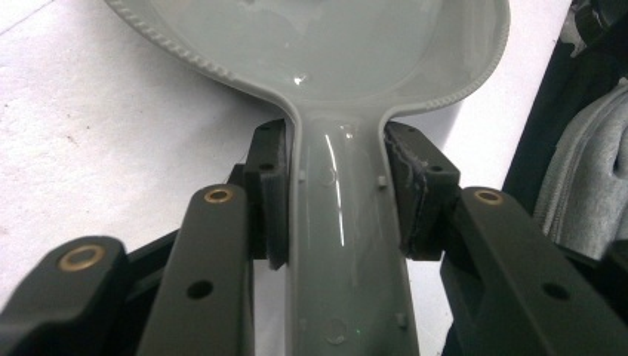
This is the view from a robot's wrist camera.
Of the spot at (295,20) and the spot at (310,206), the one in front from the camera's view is the spot at (310,206).
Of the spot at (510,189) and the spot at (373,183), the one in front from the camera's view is the spot at (373,183).
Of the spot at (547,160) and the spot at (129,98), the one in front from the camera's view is the spot at (129,98).
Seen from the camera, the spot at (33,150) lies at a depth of 0.10 m.
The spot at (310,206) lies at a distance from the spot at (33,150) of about 0.09 m.
